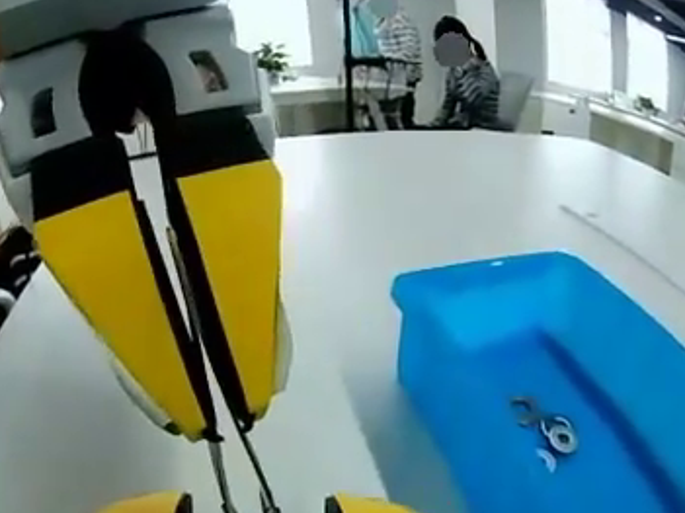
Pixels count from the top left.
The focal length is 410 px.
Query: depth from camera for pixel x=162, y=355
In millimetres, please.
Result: 58 millimetres.
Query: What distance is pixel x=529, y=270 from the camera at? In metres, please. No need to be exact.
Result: 0.21 metres.
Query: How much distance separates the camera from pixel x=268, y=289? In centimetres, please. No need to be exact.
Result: 7 centimetres.
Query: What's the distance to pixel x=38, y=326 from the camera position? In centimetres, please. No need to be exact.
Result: 23 centimetres.
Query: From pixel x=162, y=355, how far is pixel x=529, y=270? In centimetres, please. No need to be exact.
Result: 20 centimetres.
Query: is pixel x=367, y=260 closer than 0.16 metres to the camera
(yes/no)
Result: No.
